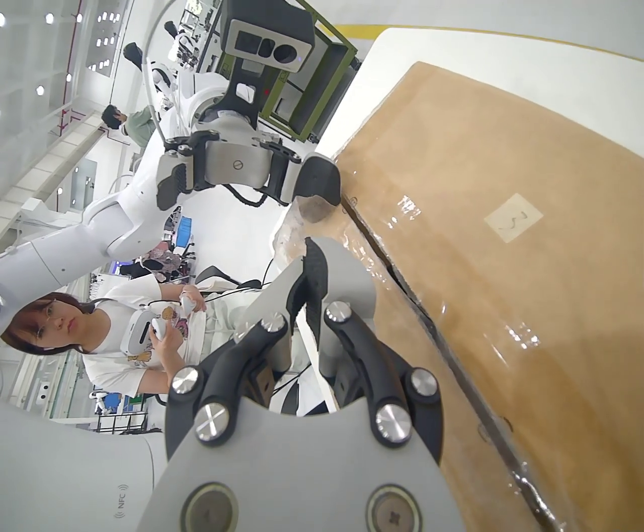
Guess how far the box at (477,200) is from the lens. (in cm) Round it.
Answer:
13 centimetres from the camera.
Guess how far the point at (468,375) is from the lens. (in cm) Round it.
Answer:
12 centimetres from the camera.
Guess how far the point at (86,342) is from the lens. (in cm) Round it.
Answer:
80 centimetres from the camera.
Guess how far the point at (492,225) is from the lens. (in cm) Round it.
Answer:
13 centimetres from the camera.
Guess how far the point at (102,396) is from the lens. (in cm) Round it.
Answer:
402 centimetres from the camera.
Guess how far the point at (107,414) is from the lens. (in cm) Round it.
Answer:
390 centimetres from the camera.
